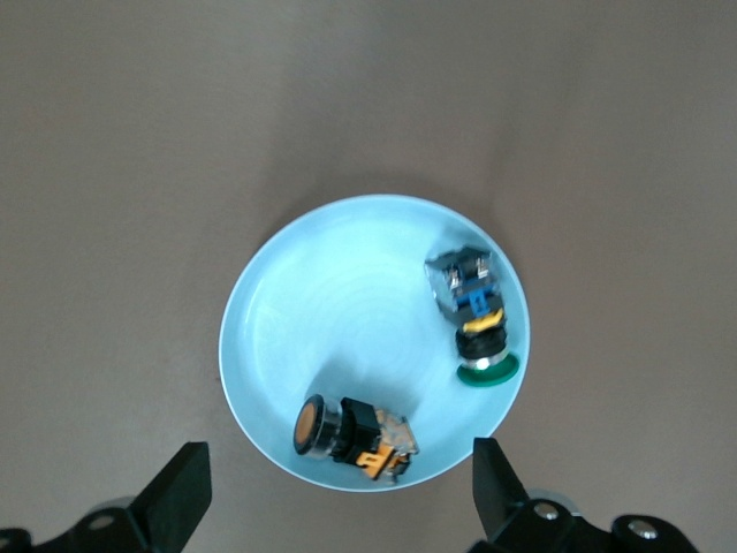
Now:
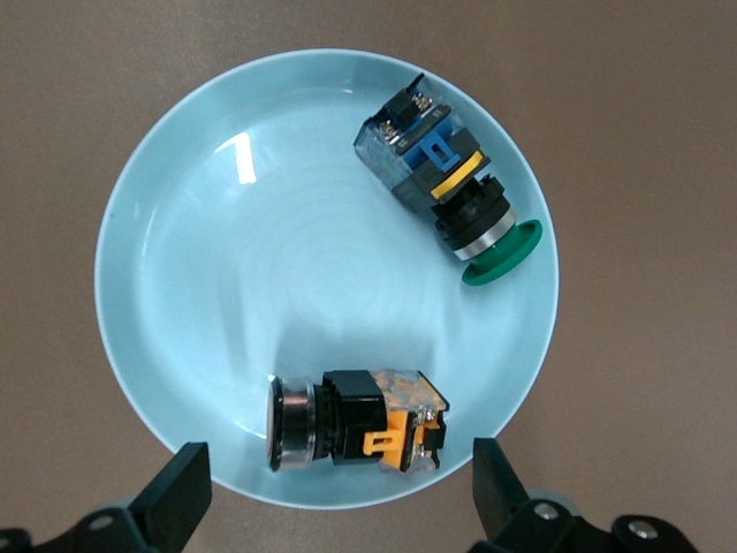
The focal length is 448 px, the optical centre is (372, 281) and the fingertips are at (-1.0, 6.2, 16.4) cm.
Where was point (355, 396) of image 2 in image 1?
[364, 426]
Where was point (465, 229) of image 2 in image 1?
[473, 352]
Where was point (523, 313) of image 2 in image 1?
[482, 405]
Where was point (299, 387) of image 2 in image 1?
[334, 409]
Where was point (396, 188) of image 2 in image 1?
[441, 304]
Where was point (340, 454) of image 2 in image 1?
[342, 458]
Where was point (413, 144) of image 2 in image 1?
[465, 292]
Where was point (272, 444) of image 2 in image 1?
[307, 438]
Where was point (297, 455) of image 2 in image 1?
[320, 450]
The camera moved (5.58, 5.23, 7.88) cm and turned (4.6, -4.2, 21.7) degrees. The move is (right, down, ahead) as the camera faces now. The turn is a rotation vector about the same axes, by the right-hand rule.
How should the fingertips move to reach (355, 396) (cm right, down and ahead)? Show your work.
Match in image 1: (364, 426)
Lens distortion: small
With the camera's turn undone = (364, 426) rotated by (-4.6, 4.2, -21.7) degrees = (459, 453)
Disparity in x = 459 - 355 = 104 px
Pixels from centre = 459 - 372 = 87 px
Depth = (focal length × move right - pixels from centre × move ahead) / disparity = (448 × 5.58 - 87 × 7.88) / 104 = (2499.84 - 685.56) / 104 = 1814.28 / 104 = 17.4 cm
Right of the camera = (x - centre x) × depth / focal length = (355 - 372) × 17.4 / 448 = -0.7 cm
Down from the camera = (y - centre y) × depth / focal length = (396 - 281) × 17.4 / 448 = 4.5 cm
Offset = (right, down, depth) - fingertips = (-0.7, 4.5, 17.4) - (-1.0, 6.2, 16.4) = (0.3, -1.7, 1.0) cm
Is that point where the fingertips would close? maybe
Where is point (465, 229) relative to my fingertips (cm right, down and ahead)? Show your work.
Match in image 1: (473, 352)
Lens distortion: small
With the camera's turn undone = (473, 352) rotated by (-4.6, 4.2, -21.7) degrees = (536, 340)
Disparity in y = 340 - 229 = 111 px
Pixels from centre = 340 - 281 = 59 px
Depth = (focal length × move down - pixels from centre × move ahead) / disparity = (448 × 5.23 - 59 × 7.88) / 111 = (2343.04 - 464.92) / 111 = 1878.12 / 111 = 16.9 cm
Right of the camera = (x - centre x) × depth / focal length = (465 - 372) × 16.9 / 448 = 3.5 cm
Down from the camera = (y - centre y) × depth / focal length = (229 - 281) × 16.9 / 448 = -2.0 cm
Offset = (right, down, depth) - fingertips = (3.5, -2.0, 16.9) - (-1.0, 6.2, 16.4) = (4.5, -8.2, 0.5) cm
Is that point where the fingertips would close? no
